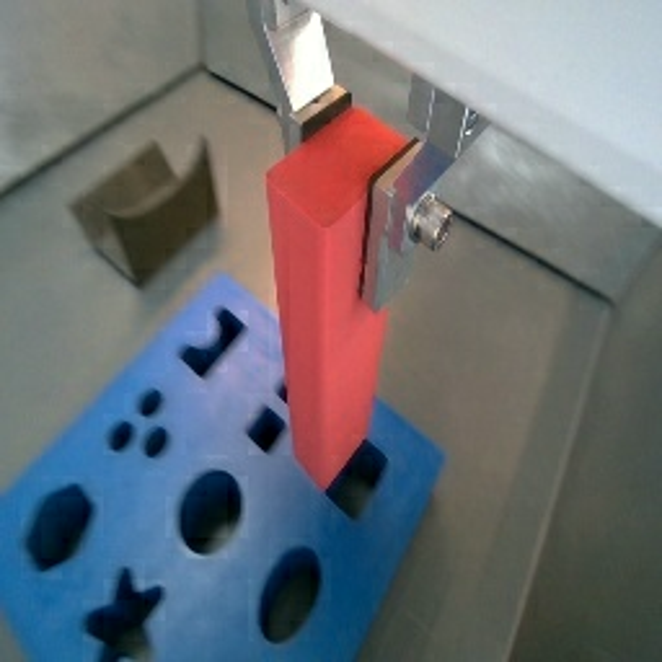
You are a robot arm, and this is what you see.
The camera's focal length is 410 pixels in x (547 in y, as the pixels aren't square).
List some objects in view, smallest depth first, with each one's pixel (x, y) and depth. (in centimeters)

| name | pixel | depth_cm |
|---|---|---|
| blue shape sorting board | [177, 518] | 26.1 |
| brown curved block | [143, 213] | 39.2 |

